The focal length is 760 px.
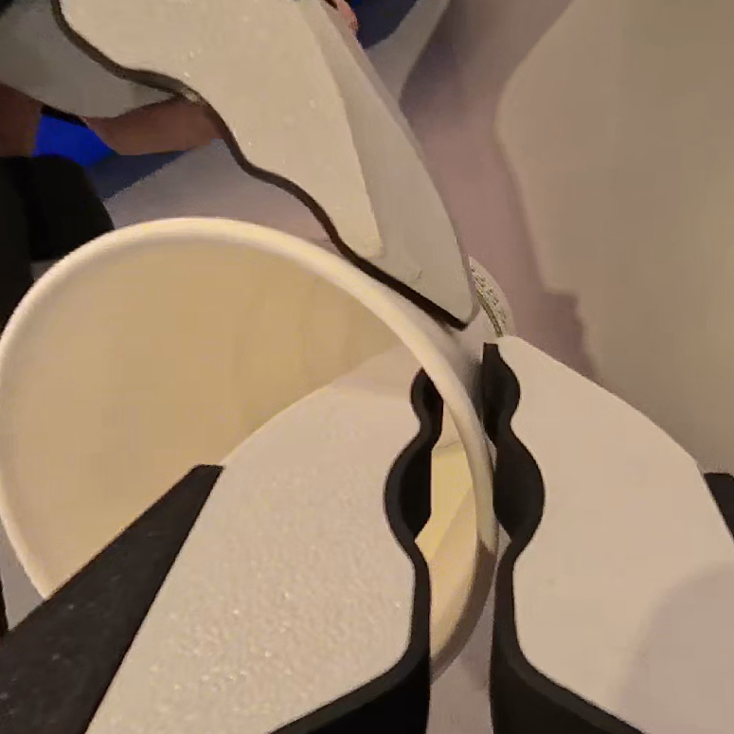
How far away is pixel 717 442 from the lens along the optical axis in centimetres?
26.6

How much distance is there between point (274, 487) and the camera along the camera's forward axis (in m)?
0.094

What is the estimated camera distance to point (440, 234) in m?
0.127

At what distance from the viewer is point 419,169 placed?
0.412 ft

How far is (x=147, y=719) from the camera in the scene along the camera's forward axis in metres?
0.068

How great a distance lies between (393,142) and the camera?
12.4 centimetres

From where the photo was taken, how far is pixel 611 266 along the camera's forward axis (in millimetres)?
298
